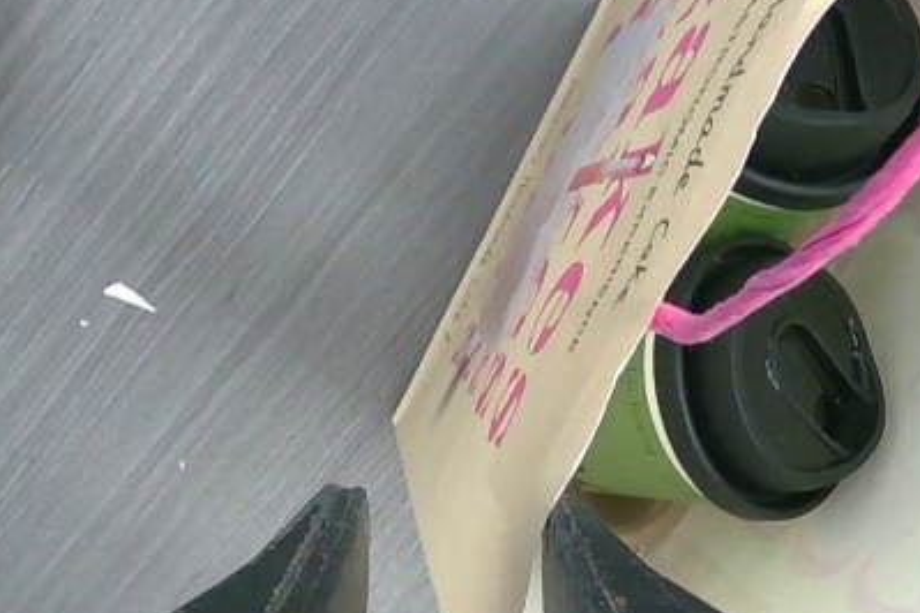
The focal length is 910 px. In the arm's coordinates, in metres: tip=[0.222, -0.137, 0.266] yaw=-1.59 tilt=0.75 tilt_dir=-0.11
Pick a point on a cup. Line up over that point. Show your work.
Cup: at (851, 95)
Where the gripper would land: (411, 361)
Offset right in the image ≈ 0.120 m
Offset up in the image ≈ 0.088 m
Image right, in the arm's axes = (cos(yaw), sin(yaw)) = (cos(-1.59), sin(-1.59)) = (-0.019, -1.000)
Image up, in the arm's axes = (-sin(yaw), cos(yaw)) = (1.000, -0.019)
Move = offset right × image right + offset up × image up = 0.120 × (-0.019, -1.000) + 0.088 × (1.000, -0.019) = (0.086, -0.122) m
Goal = tip + move = (0.222, -0.137) + (0.086, -0.122) = (0.308, -0.259) m
Distance to move = √(0.086² + (-0.122)²) = 0.149 m
Already lined up (within 0.02 m)? 0.149 ≥ 0.02, so no
